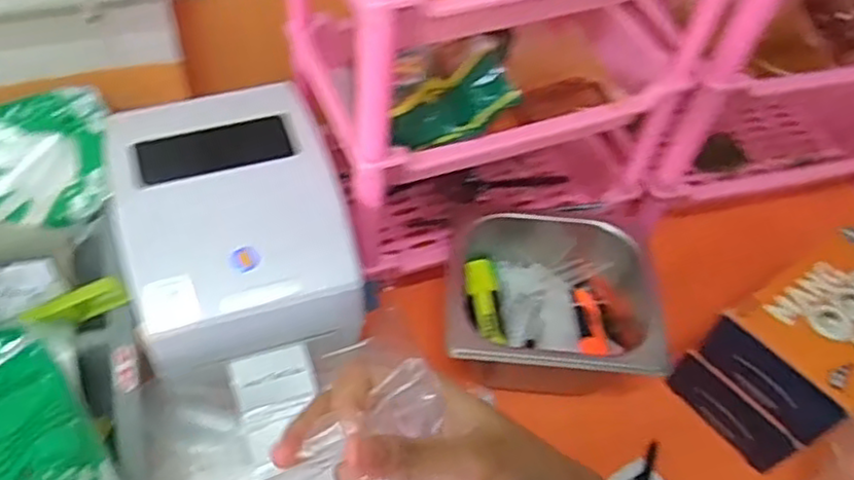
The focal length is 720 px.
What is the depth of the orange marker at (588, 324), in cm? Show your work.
Edge pixels: (583, 283), (595, 356)
Physical size across the line of sight ≈ 6.8 cm
Apparent size = √((595 − 583)² + (356 − 283)²) = 74 px
Distance = focal length × physical size ÷ apparent size = 720 × 6.8 ÷ 74 = 66.2 cm
